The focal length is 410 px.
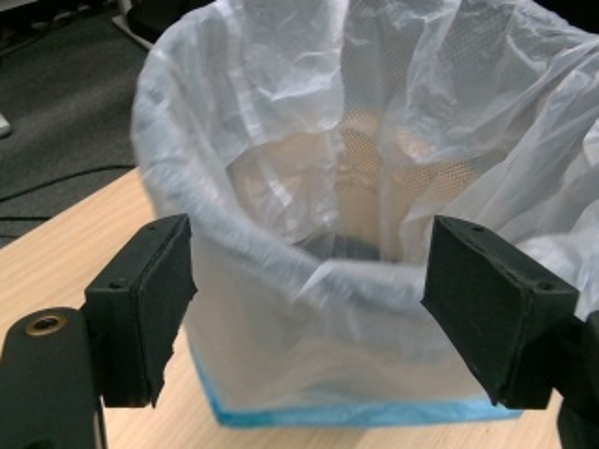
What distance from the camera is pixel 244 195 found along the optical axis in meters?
0.31

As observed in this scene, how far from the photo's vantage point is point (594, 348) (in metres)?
0.06

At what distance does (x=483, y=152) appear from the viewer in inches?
10.83

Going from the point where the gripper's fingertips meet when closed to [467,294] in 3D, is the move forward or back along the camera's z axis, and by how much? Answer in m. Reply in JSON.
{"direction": "back", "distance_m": 0.026}

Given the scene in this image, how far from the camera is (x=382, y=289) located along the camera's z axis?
0.14 m

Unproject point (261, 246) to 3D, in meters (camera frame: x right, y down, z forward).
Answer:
(-0.013, 0.007, 0.137)

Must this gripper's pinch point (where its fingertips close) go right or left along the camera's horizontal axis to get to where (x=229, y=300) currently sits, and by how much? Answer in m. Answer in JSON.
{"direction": "left", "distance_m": 0.029}

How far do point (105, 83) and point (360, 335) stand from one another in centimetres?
186.2

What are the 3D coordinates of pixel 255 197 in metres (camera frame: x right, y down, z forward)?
(-0.035, -0.022, 0.322)

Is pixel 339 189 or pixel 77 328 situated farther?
pixel 339 189

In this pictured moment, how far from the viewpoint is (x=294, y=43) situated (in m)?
0.27

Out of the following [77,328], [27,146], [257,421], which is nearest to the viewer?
[77,328]

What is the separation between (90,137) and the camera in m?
1.46

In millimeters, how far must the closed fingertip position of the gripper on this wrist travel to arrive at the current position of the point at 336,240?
281

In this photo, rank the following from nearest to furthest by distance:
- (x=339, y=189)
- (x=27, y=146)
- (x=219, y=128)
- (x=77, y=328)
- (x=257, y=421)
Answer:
(x=77, y=328) → (x=257, y=421) → (x=219, y=128) → (x=339, y=189) → (x=27, y=146)

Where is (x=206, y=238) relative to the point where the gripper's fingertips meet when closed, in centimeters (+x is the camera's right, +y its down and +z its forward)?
(-3.5, -0.3, 2.6)

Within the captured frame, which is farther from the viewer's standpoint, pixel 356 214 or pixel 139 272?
pixel 356 214

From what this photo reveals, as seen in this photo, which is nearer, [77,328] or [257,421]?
[77,328]

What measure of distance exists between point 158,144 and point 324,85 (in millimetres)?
153

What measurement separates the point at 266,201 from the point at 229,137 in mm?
76

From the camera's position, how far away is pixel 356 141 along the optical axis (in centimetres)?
33.7

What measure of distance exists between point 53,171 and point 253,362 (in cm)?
146.4

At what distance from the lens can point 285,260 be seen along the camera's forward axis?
13.6 centimetres

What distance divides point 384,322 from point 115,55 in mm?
2046

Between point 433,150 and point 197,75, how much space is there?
0.17m

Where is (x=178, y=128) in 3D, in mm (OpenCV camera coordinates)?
(-51, -41, 169)

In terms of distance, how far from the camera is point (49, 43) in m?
1.84
